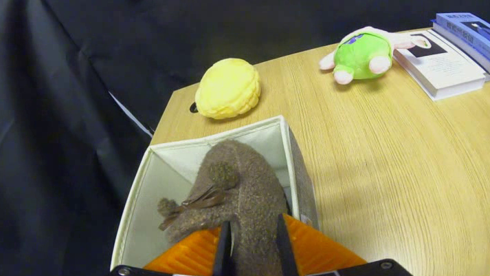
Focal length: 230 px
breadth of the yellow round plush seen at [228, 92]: 5.5 in
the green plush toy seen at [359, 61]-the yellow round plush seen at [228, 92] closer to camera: The green plush toy
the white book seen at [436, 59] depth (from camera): 14.6 in
